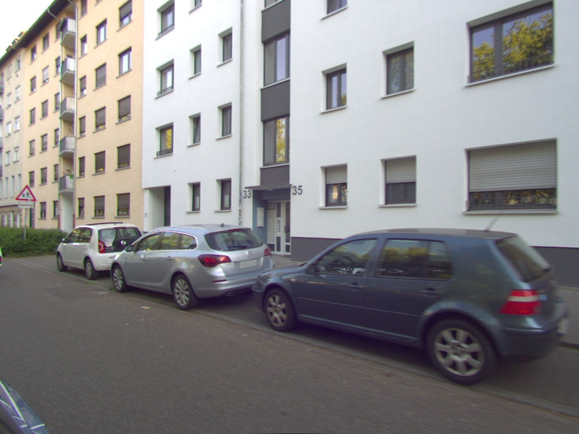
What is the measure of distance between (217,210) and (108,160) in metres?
11.2

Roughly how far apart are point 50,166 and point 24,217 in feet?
25.7

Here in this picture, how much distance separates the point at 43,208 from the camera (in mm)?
29976

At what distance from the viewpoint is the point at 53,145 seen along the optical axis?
28458 mm

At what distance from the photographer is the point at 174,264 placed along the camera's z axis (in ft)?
21.8

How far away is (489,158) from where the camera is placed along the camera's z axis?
8441mm

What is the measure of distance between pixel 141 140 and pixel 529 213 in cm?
1804

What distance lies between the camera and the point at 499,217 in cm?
803

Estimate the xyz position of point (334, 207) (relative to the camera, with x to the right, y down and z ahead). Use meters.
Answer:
(1.37, -0.27, 10.93)

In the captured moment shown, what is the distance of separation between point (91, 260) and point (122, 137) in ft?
43.5

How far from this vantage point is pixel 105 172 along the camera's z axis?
22264 millimetres

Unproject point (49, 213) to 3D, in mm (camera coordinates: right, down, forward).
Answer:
(-18768, -260, 28575)

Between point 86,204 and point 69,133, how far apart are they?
703 centimetres

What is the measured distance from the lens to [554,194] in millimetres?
7810

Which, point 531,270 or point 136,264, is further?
point 136,264

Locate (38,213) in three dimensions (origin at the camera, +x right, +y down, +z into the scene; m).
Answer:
(-20.88, -0.26, 30.40)

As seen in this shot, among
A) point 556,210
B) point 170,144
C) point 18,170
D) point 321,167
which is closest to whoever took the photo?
point 556,210

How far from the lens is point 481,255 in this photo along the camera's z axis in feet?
11.4

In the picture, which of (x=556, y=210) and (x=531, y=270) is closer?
(x=531, y=270)

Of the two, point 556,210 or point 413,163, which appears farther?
point 413,163

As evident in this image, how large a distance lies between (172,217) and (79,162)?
12.8m

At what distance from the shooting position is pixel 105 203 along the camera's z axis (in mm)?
22227

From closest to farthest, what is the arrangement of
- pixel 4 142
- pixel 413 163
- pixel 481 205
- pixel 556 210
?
pixel 556 210 < pixel 481 205 < pixel 413 163 < pixel 4 142
